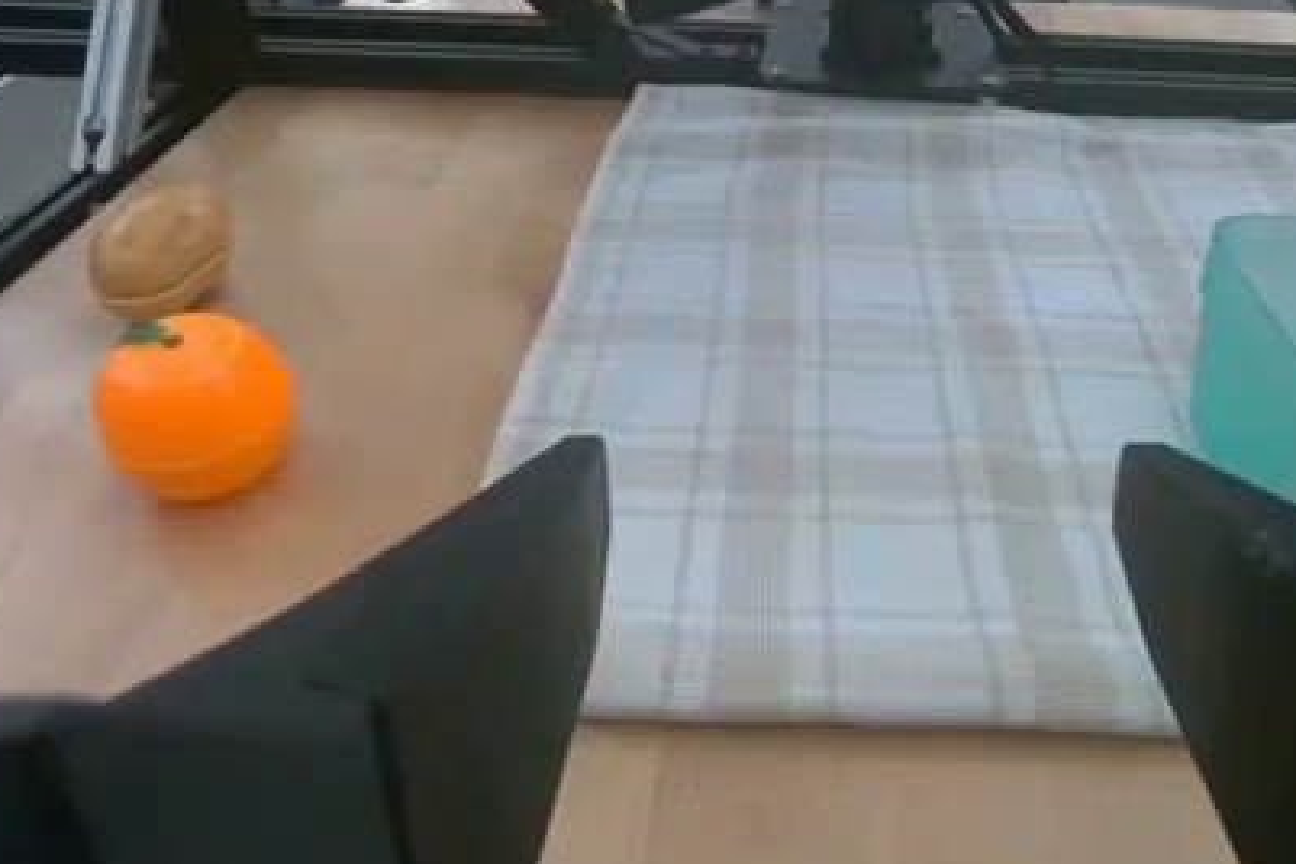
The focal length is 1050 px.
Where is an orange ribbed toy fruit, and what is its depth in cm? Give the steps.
Pixel: (191, 378)
Edge pixels: (193, 314), (193, 501)
Apparent size = 501 - 314 = 187 px
True size: about 5.5 cm
Distance from the camera = focal length * true size / apparent size = 1050 * 5.5 / 187 = 30.9 cm
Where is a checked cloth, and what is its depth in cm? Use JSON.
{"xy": [875, 320], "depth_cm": 39.4}
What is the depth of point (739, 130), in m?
0.52
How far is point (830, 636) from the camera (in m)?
0.28
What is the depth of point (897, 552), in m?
0.30
